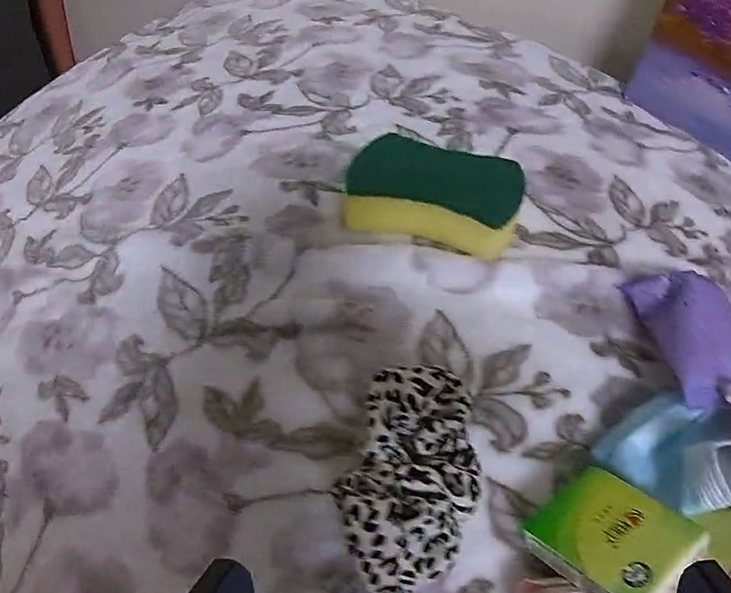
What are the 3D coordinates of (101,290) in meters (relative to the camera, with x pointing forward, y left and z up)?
(0.292, 0.160, 0.011)

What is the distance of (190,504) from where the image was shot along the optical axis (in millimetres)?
216

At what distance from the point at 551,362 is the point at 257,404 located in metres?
0.148

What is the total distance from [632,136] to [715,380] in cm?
25.4

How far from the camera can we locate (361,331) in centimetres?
26.7

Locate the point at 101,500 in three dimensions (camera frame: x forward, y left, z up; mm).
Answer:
(217, 131, -88)

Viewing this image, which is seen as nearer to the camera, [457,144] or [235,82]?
[457,144]

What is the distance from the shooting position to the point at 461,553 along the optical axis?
19.9cm

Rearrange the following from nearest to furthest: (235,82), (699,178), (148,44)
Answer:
(699,178) < (235,82) < (148,44)

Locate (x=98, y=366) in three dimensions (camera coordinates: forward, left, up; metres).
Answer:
(0.261, 0.147, -0.030)

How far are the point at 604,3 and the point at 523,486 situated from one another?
0.467m

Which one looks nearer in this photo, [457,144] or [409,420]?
[409,420]

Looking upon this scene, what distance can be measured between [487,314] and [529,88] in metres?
0.252

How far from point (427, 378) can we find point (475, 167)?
0.475 feet

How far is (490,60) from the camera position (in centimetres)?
44.7

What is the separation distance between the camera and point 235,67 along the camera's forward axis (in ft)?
1.459

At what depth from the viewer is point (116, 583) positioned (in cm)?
19.4

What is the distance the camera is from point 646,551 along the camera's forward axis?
156 millimetres

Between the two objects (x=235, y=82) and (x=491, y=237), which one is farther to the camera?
(x=235, y=82)

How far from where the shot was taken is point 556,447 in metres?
0.227

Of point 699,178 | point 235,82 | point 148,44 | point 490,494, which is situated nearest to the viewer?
point 490,494

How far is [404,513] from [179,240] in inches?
8.55

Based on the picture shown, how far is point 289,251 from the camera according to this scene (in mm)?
291
